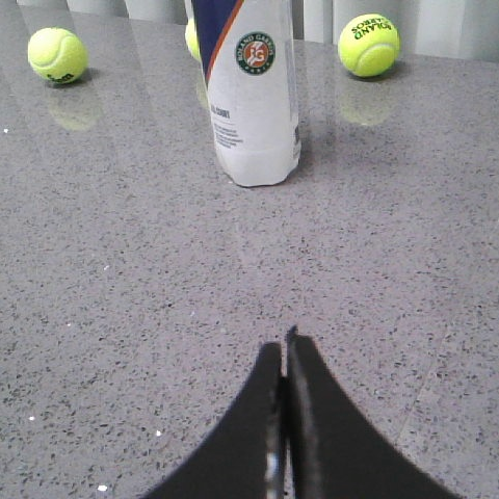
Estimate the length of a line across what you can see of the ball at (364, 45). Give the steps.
Physical span ≈ 6.6 cm
Opposite edges: (339, 52), (399, 37)
Span in the image = √((399 − 339)² + (52 − 37)²) = 62 px
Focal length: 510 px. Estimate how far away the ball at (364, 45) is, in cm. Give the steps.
Depth = focal length × physical span / span in the image = 510 × 6.6 / 62 = 54.3 cm
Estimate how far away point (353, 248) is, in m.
0.367
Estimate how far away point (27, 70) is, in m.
0.711
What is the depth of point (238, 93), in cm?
38.0
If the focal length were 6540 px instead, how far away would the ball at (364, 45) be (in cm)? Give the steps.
Depth = focal length × physical span / span in the image = 6540 × 6.6 / 62 = 696.2 cm
